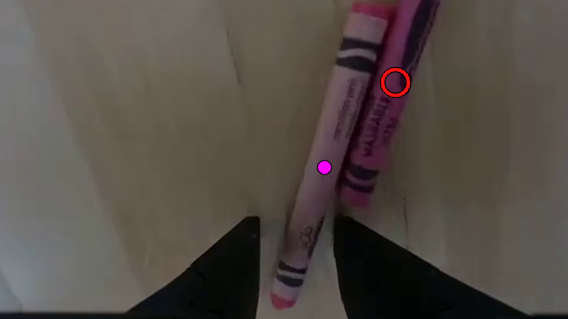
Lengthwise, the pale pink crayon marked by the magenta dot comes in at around 8.8 centimetres.
